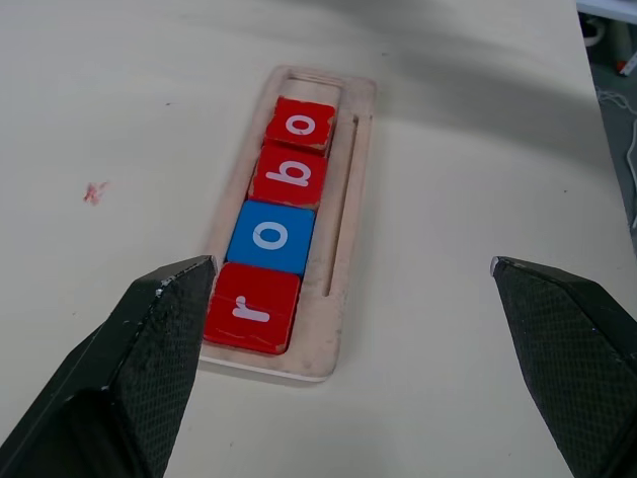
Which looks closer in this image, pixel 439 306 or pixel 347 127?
pixel 439 306

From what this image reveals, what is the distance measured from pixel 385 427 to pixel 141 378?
3.93 inches

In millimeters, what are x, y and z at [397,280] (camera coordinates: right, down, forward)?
(33, 17, 167)

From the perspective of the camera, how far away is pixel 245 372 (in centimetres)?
14.2

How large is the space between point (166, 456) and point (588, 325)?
77 millimetres

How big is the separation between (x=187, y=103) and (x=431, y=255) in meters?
0.14

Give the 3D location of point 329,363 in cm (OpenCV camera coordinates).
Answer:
(0.4, 4.5, 14.5)

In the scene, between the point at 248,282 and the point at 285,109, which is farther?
the point at 285,109

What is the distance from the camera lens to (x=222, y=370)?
0.464 ft

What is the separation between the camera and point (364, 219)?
0.18 meters

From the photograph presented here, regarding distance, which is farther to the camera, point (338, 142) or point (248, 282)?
point (338, 142)

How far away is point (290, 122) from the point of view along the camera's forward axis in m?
0.20

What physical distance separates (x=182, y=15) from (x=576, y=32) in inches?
10.54

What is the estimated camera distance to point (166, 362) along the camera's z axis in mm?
72

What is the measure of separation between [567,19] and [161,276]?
341 millimetres

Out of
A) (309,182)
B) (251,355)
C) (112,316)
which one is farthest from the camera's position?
(309,182)

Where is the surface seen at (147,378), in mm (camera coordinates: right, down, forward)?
(-28, 23, 65)

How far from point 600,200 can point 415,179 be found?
9.7 centimetres

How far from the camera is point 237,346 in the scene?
143mm

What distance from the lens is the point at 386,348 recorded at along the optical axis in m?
0.15

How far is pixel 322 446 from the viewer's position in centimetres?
13.3

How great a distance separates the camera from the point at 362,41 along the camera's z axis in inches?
9.74

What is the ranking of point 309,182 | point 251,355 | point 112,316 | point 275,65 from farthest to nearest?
point 275,65 > point 309,182 > point 251,355 > point 112,316
